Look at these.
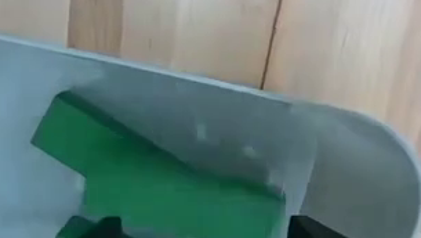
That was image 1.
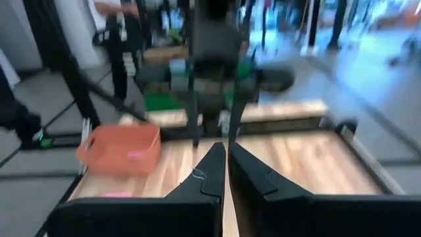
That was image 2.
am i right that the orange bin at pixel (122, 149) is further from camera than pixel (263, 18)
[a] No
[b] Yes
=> a
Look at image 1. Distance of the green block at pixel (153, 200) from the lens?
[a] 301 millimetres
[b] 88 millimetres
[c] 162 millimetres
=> c
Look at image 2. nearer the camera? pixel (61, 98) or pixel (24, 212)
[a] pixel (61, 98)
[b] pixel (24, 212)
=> b
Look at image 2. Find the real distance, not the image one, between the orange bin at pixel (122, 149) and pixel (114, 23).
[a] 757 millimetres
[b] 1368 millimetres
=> b
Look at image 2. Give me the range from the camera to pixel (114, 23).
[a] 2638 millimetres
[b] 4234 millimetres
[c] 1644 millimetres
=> c
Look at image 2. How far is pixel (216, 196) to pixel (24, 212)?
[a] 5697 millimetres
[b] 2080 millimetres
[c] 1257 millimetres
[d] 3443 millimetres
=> b
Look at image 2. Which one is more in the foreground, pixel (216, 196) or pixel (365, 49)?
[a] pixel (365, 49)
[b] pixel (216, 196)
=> b
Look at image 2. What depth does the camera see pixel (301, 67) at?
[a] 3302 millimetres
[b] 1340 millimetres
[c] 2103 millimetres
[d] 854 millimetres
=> a
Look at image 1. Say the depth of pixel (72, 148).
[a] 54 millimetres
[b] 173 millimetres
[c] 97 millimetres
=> b
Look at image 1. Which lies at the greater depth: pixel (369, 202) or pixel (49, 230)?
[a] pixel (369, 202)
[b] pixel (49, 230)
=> b
